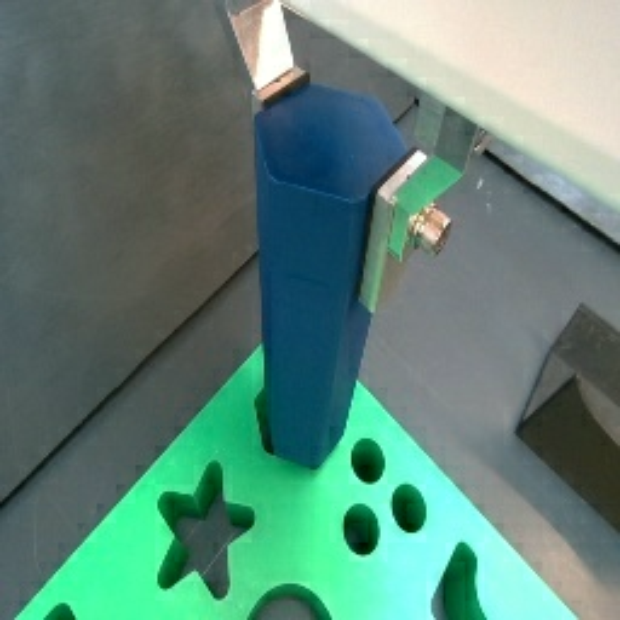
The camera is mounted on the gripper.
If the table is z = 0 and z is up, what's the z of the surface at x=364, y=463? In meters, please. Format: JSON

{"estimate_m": 0.025}

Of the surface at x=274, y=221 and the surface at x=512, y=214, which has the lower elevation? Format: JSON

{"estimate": "surface at x=512, y=214"}

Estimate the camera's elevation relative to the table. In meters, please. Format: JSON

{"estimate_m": 0.283}

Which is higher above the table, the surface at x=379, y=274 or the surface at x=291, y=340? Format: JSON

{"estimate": "surface at x=379, y=274"}

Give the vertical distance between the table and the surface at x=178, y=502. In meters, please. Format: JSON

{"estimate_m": 0.034}

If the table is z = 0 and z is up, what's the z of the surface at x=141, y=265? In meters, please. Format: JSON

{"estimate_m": 0.043}

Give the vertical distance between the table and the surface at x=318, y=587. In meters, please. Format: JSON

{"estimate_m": 0.049}

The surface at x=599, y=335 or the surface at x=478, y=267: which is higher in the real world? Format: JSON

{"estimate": "surface at x=599, y=335"}

